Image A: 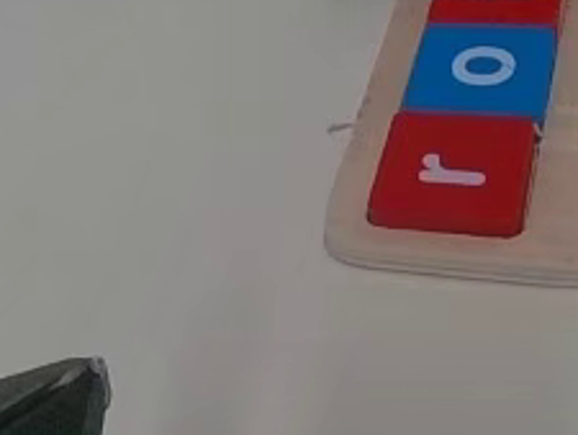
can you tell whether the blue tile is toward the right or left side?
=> Right
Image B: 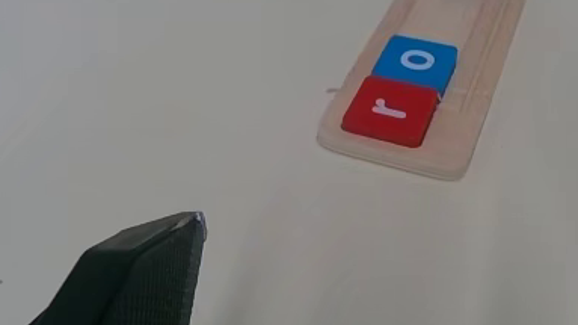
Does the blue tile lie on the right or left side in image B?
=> Right
